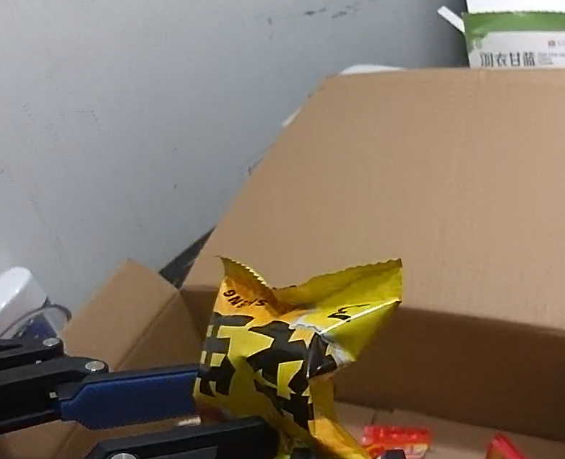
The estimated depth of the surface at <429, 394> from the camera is 0.216 m.
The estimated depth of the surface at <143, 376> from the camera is 0.132 m.
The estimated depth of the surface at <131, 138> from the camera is 0.442 m.
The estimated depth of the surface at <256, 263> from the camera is 0.250 m.
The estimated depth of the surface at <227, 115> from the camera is 0.527 m.
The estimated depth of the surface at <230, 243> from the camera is 0.270 m.
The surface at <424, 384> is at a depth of 0.213 m.
